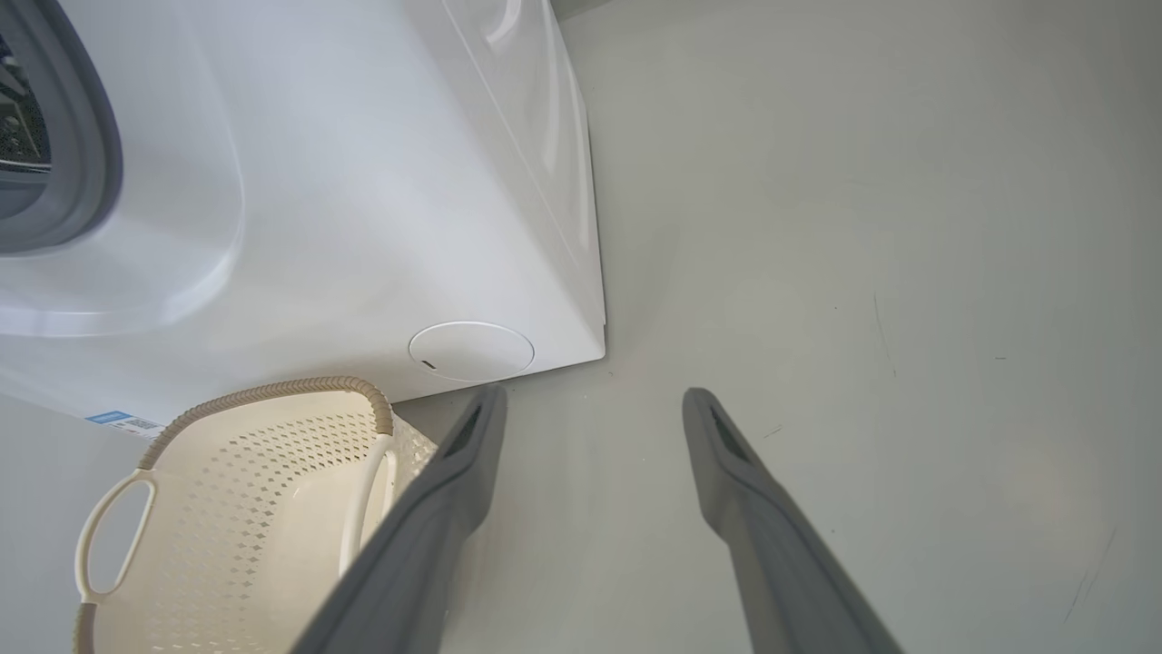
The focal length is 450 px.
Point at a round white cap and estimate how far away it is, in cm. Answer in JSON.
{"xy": [469, 349], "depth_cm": 38.7}
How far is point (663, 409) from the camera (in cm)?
38.3
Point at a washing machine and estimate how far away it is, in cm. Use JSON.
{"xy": [345, 182], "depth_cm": 23.0}
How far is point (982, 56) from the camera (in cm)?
44.7
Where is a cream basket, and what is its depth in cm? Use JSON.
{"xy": [236, 519], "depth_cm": 44.3}
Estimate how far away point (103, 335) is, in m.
0.334
